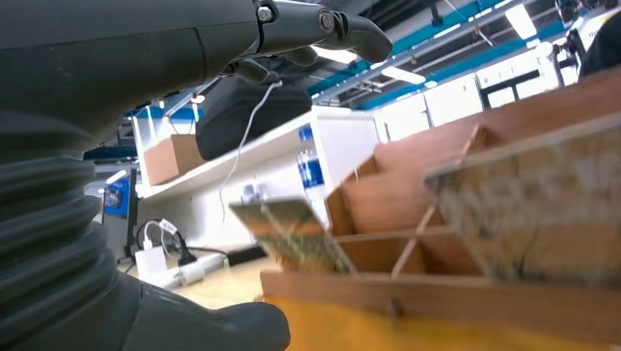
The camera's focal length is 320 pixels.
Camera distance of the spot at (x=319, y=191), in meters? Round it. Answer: About 0.52 m
